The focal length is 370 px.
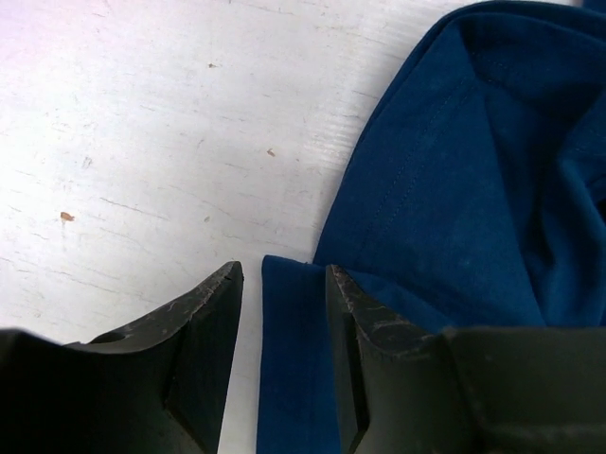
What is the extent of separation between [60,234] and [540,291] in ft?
0.725

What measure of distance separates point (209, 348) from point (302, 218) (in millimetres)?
88

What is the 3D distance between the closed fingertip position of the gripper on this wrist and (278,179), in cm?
4.5

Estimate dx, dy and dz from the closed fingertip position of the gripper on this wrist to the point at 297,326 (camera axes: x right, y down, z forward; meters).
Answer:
(0.006, 0.028, 0.023)

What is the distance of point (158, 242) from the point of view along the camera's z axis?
0.582 feet

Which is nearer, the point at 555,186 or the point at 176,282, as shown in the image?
the point at 555,186

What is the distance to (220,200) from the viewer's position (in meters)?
0.173

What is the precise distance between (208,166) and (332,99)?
6.4cm

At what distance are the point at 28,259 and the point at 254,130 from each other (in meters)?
0.131

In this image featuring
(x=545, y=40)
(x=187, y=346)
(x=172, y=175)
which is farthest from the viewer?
(x=172, y=175)

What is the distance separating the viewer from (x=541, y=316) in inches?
5.96

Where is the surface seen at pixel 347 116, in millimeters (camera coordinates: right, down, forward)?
(23, -50, 163)

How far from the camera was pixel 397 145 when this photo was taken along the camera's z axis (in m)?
0.157

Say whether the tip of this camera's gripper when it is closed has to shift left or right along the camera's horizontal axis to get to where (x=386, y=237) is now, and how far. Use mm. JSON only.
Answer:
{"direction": "right", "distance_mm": 45}

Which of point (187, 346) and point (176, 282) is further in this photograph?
point (176, 282)

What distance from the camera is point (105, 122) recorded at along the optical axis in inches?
6.82

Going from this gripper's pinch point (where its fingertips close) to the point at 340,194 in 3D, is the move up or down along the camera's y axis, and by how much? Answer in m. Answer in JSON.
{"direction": "up", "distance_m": 0.033}

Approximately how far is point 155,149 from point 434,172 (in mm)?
125

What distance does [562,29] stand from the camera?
0.449 ft

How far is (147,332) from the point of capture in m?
0.079

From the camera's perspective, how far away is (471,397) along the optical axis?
0.031 m

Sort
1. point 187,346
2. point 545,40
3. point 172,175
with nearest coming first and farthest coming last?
point 187,346 < point 545,40 < point 172,175

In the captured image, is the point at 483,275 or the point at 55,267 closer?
the point at 483,275

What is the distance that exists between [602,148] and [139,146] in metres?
0.192

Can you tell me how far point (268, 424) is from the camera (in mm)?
179

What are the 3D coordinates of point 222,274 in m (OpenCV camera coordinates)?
(-0.025, 0.015, 0.126)

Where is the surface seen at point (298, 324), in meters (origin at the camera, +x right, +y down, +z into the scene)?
(0.001, 0.044, 0.173)
